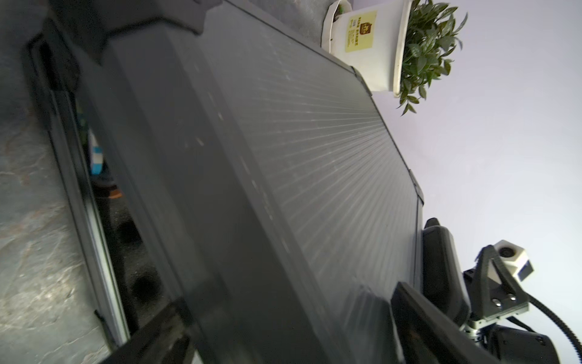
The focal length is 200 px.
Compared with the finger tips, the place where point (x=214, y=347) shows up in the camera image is lower.
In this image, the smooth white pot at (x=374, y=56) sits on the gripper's right.
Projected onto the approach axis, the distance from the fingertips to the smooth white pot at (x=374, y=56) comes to 353 millimeters.
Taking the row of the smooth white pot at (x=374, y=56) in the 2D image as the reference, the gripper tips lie below it.
